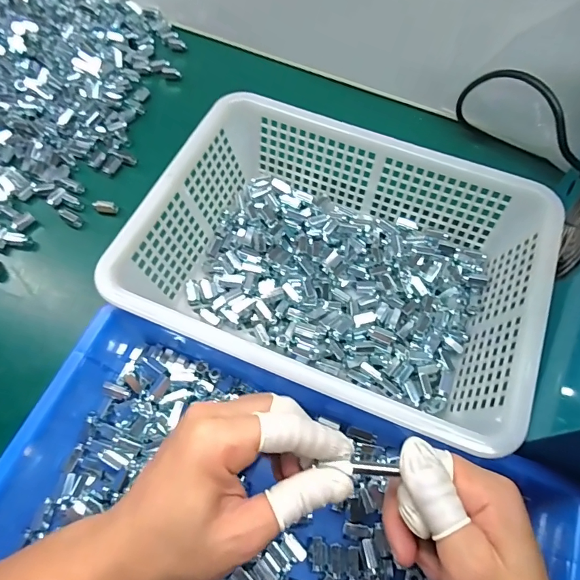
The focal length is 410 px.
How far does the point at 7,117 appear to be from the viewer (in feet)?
1.549

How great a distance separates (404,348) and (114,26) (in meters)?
0.540

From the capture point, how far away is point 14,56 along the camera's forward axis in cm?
51.1

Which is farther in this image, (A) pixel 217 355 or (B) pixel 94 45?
(B) pixel 94 45

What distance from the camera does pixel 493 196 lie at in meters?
0.354

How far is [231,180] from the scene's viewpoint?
42.1 cm

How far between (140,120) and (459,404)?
0.460 m

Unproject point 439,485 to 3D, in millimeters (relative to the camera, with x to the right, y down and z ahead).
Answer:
(73, 95, 193)

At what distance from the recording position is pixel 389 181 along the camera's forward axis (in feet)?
1.264

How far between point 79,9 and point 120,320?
1.494 ft

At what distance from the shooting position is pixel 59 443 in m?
0.314

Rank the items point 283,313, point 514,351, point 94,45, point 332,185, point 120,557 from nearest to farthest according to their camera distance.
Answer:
point 120,557 → point 514,351 → point 283,313 → point 332,185 → point 94,45

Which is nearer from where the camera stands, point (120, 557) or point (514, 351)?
point (120, 557)

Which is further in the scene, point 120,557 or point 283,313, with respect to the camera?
point 283,313

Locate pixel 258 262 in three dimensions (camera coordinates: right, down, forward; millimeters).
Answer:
(-29, -25, 386)

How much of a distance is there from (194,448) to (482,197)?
316 millimetres

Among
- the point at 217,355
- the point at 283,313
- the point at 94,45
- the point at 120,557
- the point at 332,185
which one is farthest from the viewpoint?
the point at 94,45

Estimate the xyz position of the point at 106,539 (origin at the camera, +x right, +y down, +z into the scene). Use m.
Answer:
(-0.084, 0.115, 0.190)

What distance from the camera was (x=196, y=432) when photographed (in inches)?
7.36

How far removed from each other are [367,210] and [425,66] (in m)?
0.206

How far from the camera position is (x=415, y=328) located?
1.190 ft

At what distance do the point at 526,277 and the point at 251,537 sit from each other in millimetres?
272

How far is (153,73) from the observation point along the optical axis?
1.718ft
